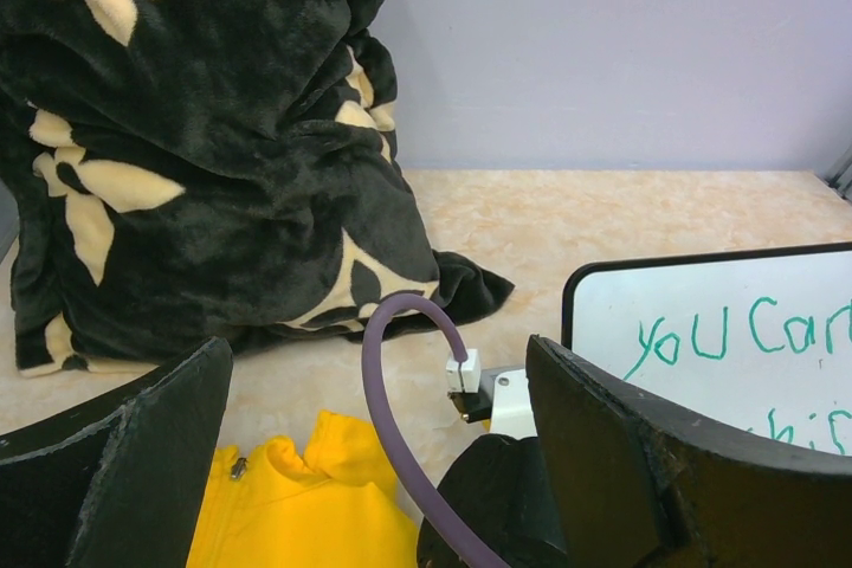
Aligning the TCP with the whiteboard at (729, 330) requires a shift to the right.
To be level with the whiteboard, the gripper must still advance 11 cm.
